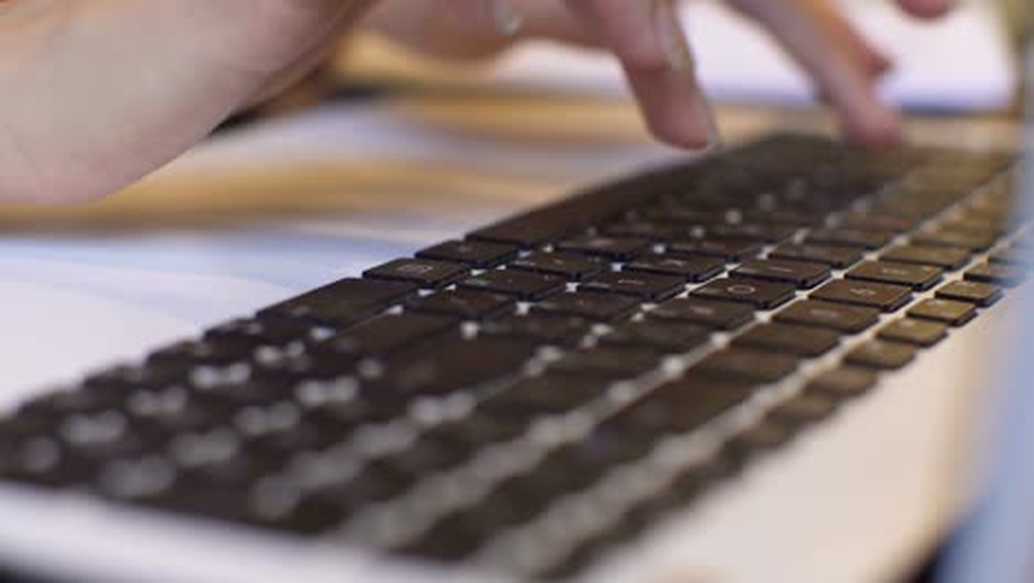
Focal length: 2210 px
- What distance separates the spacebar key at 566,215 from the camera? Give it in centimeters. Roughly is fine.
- Its depth is about 50 cm.
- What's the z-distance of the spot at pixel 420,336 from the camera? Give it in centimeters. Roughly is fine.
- Its depth is about 40 cm.
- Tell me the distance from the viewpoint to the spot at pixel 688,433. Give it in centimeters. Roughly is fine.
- The depth is 36 cm.
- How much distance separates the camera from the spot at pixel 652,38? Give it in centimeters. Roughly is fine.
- Roughly 50 cm.
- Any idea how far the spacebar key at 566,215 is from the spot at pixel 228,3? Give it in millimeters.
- Best guess: 90 mm.
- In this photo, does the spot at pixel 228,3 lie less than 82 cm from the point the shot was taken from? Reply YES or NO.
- YES
